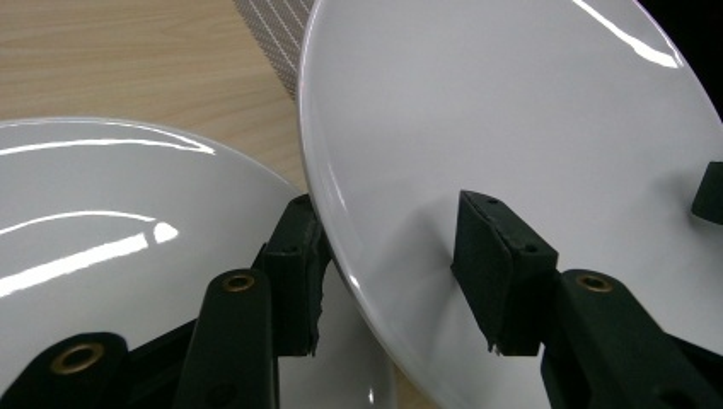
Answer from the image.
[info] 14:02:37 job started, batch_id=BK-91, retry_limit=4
What distance separates the plate located at <527, 109> from the camera? Report lengths in cm. No need to be exact. Digits only.

14

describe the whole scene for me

two shiny white plates fill most of the view, one tilted up between the black fingers of a gripper and the other to the left. they're over a light wood surface, with a bit of grey striped material near the top. bright reflections show on both plates, and the top right corner is dark.

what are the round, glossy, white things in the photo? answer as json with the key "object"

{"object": "plates"}

What is the depth value of the surface at <527, 133>? Report lengths in cm. No need to be exact. Digits only.

13

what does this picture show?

a black two-fingered gripper is at the edge of a tilted white plate, with another white plate beside it on a wooden surface.

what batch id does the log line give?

the batch id is BK-91.

